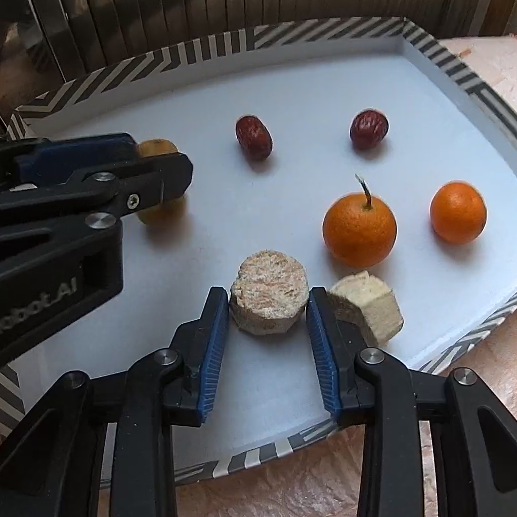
(1) Sorting detections by x ascending, would the round brown fruit seen at (168, 212) come after or before an object sitting exactly at the image centre?
Solution: before
(2) To pan the camera from the pale crumbly round chunk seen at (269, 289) toward the orange seen at (359, 227), which way should it turn, left or right?
Solution: right
(3) Suppose the frame gets spun around a half turn. Would the orange seen at (359, 227) then be to the left or right of the round brown fruit seen at (168, 212)?
Solution: left
